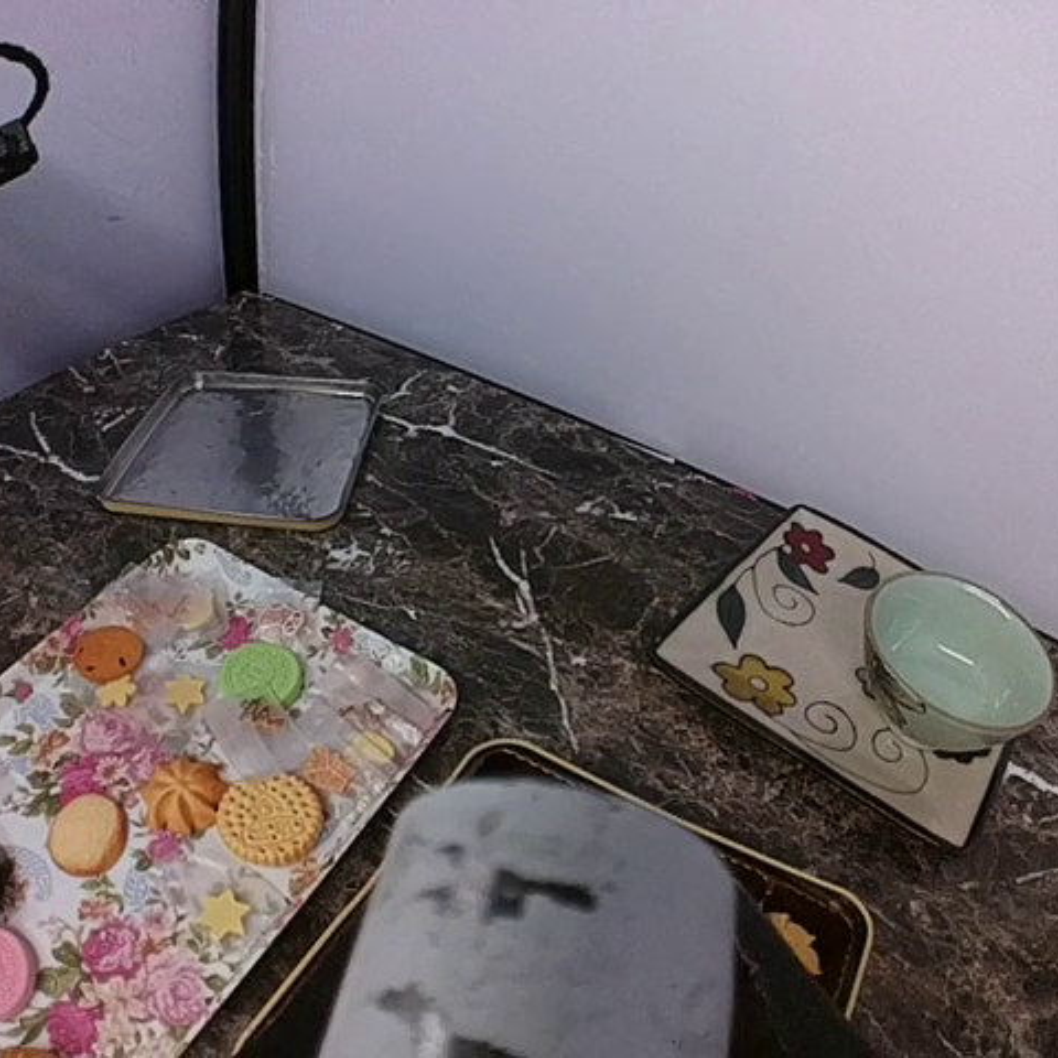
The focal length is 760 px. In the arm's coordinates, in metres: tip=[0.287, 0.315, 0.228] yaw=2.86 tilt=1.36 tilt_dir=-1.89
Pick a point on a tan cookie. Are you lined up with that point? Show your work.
Tan cookie: at (272, 816)
Spot straight below the gripper: (559, 914)
Error right in the picture ≈ -0.097 m
Error up in the picture ≈ 0.120 m
Picture right, in the arm's axes = (cos(yaw), sin(yaw)) = (cos(2.86), sin(2.86)) = (-0.961, 0.278)
Picture up, in the arm's axes = (-sin(yaw), cos(yaw)) = (-0.278, -0.961)
Move = error right × picture right + error up × picture up = -0.097 × (-0.961, 0.278) + 0.120 × (-0.278, -0.961) = (0.060, -0.142) m
New position = tip + move = (0.287, 0.315) + (0.060, -0.142) = (0.347, 0.173) m
Distance to move = √(0.060² + (-0.142)²) = 0.154 m
Lined up (within 0.02 m)? 0.154 ≥ 0.02, so no
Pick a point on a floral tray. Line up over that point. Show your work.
Floral tray: at (133, 979)
Spot straight below the gripper: (559, 914)
Error right in the picture ≈ -0.143 m
Error up in the picture ≈ 0.035 m (measured in the arm's xy plane; from this camera angle, the point appears below the landing spot)
Picture right, in the arm's axes = (cos(yaw), sin(yaw)) = (cos(2.86), sin(2.86)) = (-0.961, 0.278)
Picture up, in the arm's axes = (-sin(yaw), cos(yaw)) = (-0.278, -0.961)
Move = error right × picture right + error up × picture up = -0.143 × (-0.961, 0.278) + 0.035 × (-0.278, -0.961) = (0.128, -0.073) m
New position = tip + move = (0.287, 0.315) + (0.128, -0.073) = (0.415, 0.242) m
Distance to move = √(0.128² + (-0.073)²) = 0.147 m
Lined up to begin with (within 0.02 m)? 0.147 ≥ 0.02, so no
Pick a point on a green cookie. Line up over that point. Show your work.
Green cookie: at (261, 671)
Spot straight below the gripper: (559, 914)
Error right in the picture ≈ -0.124 m
Error up in the picture ≈ 0.203 m
Picture right, in the arm's axes = (cos(yaw), sin(yaw)) = (cos(2.86), sin(2.86)) = (-0.961, 0.278)
Picture up, in the arm's axes = (-sin(yaw), cos(yaw)) = (-0.278, -0.961)
Move = error right × picture right + error up × picture up = -0.124 × (-0.961, 0.278) + 0.203 × (-0.278, -0.961) = (0.063, -0.230) m
New position = tip + move = (0.287, 0.315) + (0.063, -0.230) = (0.350, 0.085) m
Distance to move = √(0.063² + (-0.230)²) = 0.238 m
Lined up to begin with (within 0.02 m)? 0.238 ≥ 0.02, so no
